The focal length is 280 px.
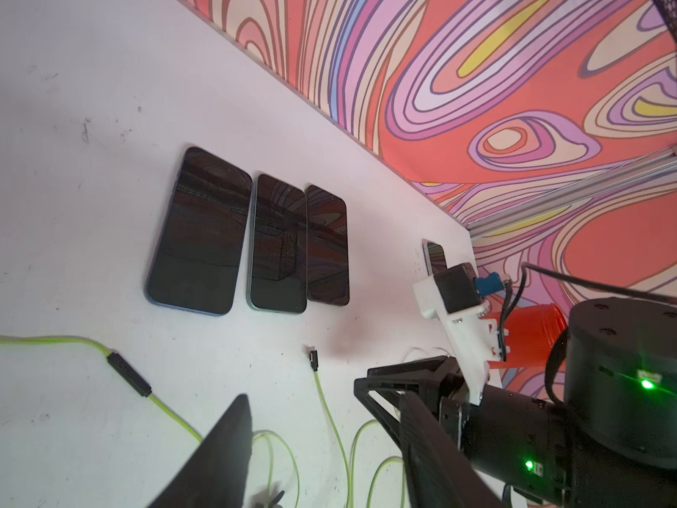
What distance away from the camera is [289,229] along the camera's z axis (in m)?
0.33

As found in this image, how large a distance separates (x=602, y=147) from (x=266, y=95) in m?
0.68

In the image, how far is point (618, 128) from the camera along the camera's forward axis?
1.871ft

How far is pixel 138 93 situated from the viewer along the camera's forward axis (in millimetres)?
256

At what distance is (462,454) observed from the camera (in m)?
0.07

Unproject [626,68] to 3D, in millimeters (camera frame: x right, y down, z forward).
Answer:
(457, -277, 469)

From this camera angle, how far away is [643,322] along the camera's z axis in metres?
0.17

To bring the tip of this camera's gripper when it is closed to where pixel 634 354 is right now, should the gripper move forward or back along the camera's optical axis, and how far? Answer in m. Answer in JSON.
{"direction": "forward", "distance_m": 0.053}

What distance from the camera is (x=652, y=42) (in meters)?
0.44

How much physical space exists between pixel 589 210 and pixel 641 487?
2.337 feet

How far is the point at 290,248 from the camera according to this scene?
1.070 feet

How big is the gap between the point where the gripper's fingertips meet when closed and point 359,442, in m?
0.28

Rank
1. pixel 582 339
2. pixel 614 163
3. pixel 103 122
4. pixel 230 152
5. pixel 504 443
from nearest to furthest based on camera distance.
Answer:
1. pixel 582 339
2. pixel 504 443
3. pixel 103 122
4. pixel 230 152
5. pixel 614 163

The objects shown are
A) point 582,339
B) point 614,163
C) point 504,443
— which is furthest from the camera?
point 614,163

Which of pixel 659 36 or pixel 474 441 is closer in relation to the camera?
pixel 474 441

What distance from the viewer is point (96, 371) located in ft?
0.60

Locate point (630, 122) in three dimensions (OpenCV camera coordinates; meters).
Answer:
(0.549, -0.233, 0.558)

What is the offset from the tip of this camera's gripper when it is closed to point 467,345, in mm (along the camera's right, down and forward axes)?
(100, 15, 122)

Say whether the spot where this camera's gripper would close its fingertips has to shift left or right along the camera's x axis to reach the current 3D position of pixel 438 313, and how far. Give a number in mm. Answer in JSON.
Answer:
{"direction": "right", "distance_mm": 82}

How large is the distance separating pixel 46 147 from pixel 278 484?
31.4 centimetres

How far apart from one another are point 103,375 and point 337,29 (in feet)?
1.50

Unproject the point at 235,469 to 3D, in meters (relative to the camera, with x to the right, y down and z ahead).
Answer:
(-0.029, 0.056, 0.078)

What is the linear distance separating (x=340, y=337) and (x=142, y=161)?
27.0 cm

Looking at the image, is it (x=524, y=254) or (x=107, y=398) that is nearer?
(x=107, y=398)

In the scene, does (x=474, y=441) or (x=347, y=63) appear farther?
(x=347, y=63)

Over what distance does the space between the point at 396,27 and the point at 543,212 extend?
0.60 metres

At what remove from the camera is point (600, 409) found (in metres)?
0.16
